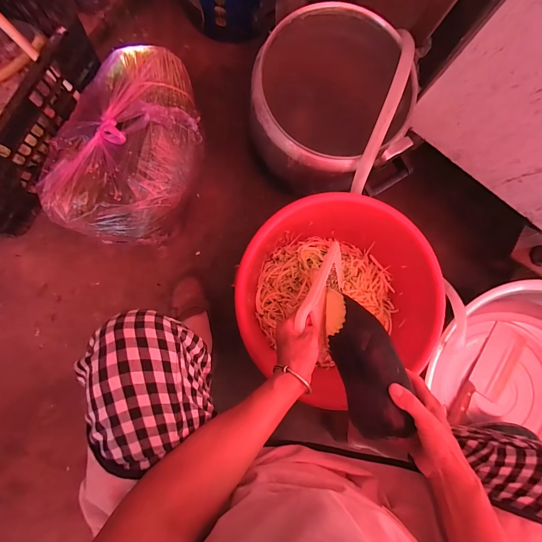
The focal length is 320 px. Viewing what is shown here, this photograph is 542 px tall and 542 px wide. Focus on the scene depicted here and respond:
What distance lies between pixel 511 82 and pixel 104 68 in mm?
738

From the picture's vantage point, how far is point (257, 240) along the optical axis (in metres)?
0.609

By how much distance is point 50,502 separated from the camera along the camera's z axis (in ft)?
2.554

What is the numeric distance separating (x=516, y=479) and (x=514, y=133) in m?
0.575

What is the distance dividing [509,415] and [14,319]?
1.253 metres

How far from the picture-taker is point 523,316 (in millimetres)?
827

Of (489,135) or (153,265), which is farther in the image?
(153,265)

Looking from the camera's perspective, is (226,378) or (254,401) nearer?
(254,401)

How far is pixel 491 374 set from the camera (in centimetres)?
84.1

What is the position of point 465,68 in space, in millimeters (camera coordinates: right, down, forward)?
(338, -352, 562)

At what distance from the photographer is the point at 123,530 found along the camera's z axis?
0.266 m

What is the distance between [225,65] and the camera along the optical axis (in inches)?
34.13

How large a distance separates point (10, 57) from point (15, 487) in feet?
3.139

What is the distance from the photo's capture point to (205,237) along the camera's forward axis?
83.2 centimetres

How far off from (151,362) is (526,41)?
2.221 feet

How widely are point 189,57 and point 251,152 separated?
1.033ft

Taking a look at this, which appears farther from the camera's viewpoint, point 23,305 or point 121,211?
point 23,305

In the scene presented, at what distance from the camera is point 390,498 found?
0.450 meters

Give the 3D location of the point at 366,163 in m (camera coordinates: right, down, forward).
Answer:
(0.183, -0.206, 0.618)

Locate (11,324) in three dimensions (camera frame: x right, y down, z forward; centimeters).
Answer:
(-61.7, 12.6, 76.8)

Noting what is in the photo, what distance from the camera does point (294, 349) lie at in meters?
0.452

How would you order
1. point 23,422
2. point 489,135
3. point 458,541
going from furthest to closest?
point 23,422, point 489,135, point 458,541

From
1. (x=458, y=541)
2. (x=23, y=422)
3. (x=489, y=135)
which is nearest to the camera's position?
(x=458, y=541)
